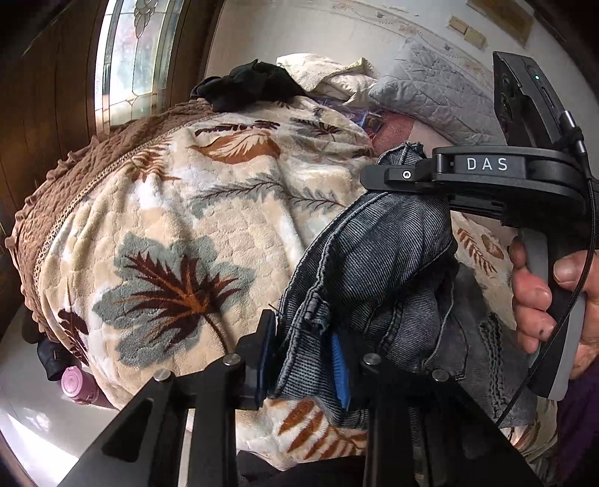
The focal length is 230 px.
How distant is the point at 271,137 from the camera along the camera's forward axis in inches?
14.64

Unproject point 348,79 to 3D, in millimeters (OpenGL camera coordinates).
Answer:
(154, 552, -540)

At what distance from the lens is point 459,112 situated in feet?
1.55

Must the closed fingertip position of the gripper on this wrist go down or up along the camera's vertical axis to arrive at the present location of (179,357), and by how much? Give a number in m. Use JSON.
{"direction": "down", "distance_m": 0.040}

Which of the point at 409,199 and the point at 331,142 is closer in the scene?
the point at 409,199

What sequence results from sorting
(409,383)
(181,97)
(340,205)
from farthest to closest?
(181,97)
(340,205)
(409,383)

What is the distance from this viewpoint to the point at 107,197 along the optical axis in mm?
192

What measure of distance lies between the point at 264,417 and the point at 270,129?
0.52 m

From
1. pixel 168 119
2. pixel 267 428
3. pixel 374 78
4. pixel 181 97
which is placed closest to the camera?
pixel 267 428

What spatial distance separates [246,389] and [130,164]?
32.3 cm

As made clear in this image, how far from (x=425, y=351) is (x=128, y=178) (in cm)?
36.5

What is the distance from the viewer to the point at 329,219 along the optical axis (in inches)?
11.60

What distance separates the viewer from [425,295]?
15.8 cm

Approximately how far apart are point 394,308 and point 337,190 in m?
0.24

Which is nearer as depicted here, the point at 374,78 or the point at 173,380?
the point at 173,380

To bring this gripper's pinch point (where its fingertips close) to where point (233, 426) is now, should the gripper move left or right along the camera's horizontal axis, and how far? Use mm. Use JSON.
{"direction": "left", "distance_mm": 18}

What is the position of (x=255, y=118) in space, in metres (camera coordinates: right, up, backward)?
(-0.109, 0.352, -0.496)

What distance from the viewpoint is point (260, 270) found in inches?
8.24

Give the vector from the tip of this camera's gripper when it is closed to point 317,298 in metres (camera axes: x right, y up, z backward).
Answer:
(0.009, 0.016, 0.023)

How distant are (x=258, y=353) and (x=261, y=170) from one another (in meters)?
0.28

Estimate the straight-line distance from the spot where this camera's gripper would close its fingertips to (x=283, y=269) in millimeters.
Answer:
91

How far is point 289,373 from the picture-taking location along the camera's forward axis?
88 millimetres

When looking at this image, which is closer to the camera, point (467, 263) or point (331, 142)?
point (467, 263)

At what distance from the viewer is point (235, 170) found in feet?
1.03

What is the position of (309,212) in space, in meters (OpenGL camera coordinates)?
(0.014, 0.059, -0.297)

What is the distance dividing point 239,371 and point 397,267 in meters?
0.11

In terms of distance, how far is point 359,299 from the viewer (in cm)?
12.8
